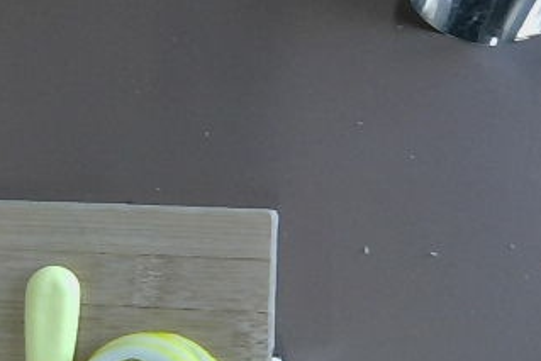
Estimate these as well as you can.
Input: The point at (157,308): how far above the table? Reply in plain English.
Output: The point at (157,308) is 1.7 cm above the table.
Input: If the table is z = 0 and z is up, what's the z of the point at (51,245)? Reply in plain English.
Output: The point at (51,245) is 1.7 cm above the table.
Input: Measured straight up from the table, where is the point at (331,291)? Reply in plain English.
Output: The point at (331,291) is 0.0 cm above the table.
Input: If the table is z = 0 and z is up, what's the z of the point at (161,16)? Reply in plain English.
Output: The point at (161,16) is 0.0 cm above the table.
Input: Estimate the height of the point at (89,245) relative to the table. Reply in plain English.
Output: Measured up from the table, the point at (89,245) is at 1.7 cm.
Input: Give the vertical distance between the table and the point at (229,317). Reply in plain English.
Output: Relative to the table, the height of the point at (229,317) is 1.7 cm.
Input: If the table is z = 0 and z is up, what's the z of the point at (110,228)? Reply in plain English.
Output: Measured up from the table, the point at (110,228) is at 1.7 cm.
